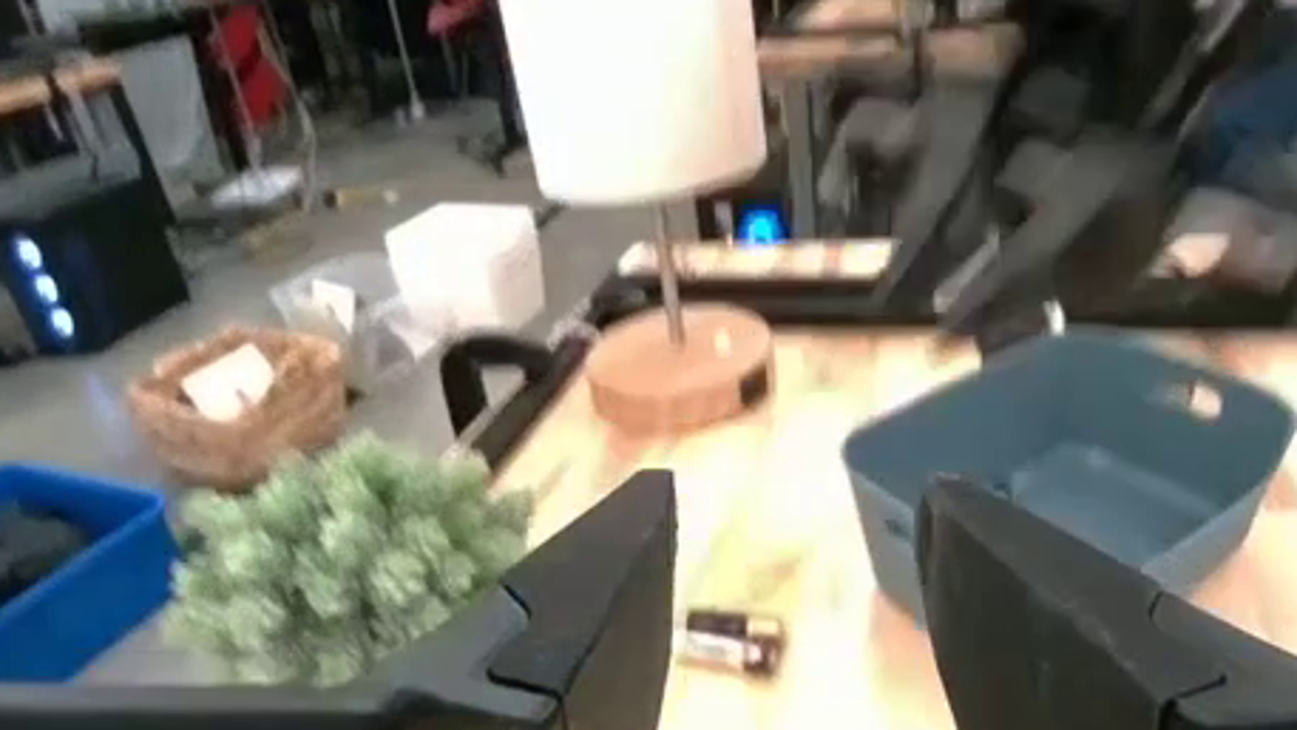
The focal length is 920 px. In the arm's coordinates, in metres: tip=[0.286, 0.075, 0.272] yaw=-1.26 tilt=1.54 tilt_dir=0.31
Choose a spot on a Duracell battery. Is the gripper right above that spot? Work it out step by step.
Duracell battery: at (730, 640)
Spot straight below the gripper: below the image
Error right in the image ≈ -0.038 m
Error up in the image ≈ 0.264 m
Image right, in the arm's axes = (cos(yaw), sin(yaw)) = (cos(-1.26), sin(-1.26)) = (0.306, -0.952)
Image up, in the arm's axes = (-sin(yaw), cos(yaw)) = (0.952, 0.306)
Move = error right × image right + error up × image up = -0.038 × (0.306, -0.952) + 0.264 × (0.952, 0.306) = (0.240, 0.117) m
Goal = tip + move = (0.286, 0.075) + (0.240, 0.117) = (0.526, 0.192) m
Length of the move = √(0.240² + 0.117²) = 0.267 m
Lined up (within 0.02 m)? 0.267 ≥ 0.02, so no
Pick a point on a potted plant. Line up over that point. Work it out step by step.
Potted plant: at (333, 560)
Spot straight below the gripper: below the image
Error right in the image ≈ -0.175 m
Error up in the image ≈ 0.198 m
Image right, in the arm's axes = (cos(yaw), sin(yaw)) = (cos(-1.26), sin(-1.26)) = (0.306, -0.952)
Image up, in the arm's axes = (-sin(yaw), cos(yaw)) = (0.952, 0.306)
Move = error right × image right + error up × image up = -0.175 × (0.306, -0.952) + 0.198 × (0.952, 0.306) = (0.135, 0.227) m
Goal = tip + move = (0.286, 0.075) + (0.135, 0.227) = (0.421, 0.302) m
Length of the move = √(0.135² + 0.227²) = 0.264 m
Lined up already (within 0.02 m)? 0.264 ≥ 0.02, so no
